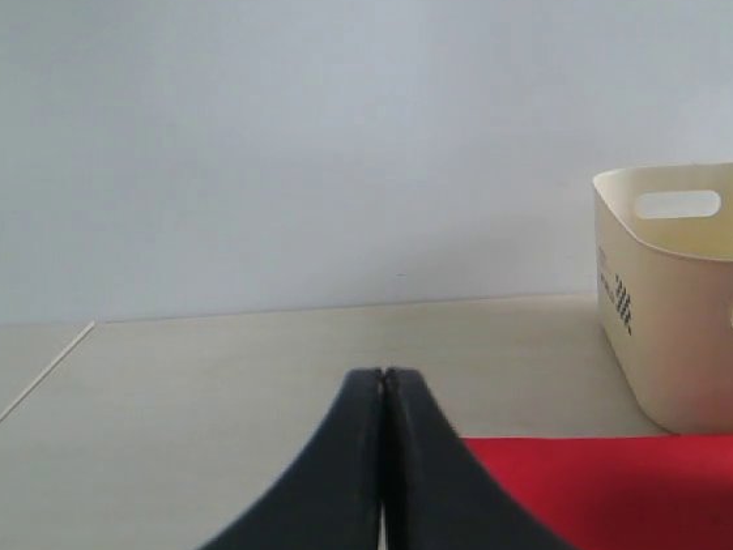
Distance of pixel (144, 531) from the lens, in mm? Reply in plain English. In this image, the depth of pixel (144, 531) is roughly 436 mm.
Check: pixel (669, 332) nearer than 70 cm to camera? yes
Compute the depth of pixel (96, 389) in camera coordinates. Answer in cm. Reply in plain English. Pixel (96, 389) is at a depth of 60.6 cm.
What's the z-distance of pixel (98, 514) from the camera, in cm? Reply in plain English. Pixel (98, 514) is at a depth of 45.3 cm.
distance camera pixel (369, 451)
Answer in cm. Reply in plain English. The estimated depth of pixel (369, 451) from the camera is 8.9 cm.
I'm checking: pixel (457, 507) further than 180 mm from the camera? no
